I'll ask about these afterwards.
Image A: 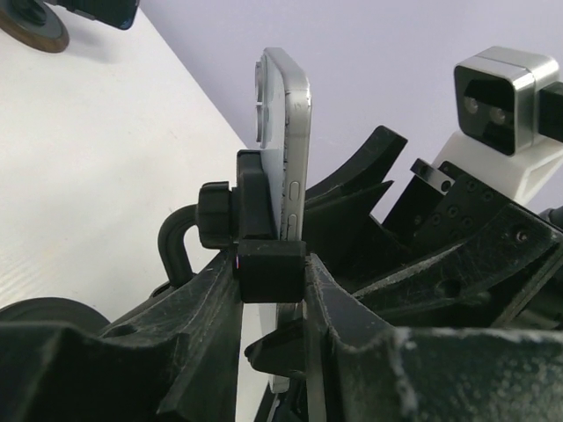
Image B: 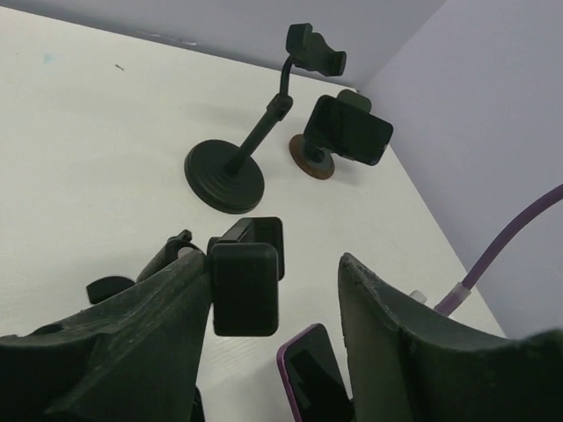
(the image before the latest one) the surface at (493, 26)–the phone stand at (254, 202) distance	63.6 cm
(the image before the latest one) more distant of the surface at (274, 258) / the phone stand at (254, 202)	the phone stand at (254, 202)
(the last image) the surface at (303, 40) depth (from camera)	35.3 cm
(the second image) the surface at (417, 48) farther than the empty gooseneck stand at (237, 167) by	35.1 cm
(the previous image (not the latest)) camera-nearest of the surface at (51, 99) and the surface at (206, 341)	the surface at (206, 341)
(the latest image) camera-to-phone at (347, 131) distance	58.6 cm
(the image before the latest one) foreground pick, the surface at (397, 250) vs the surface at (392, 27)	the surface at (397, 250)
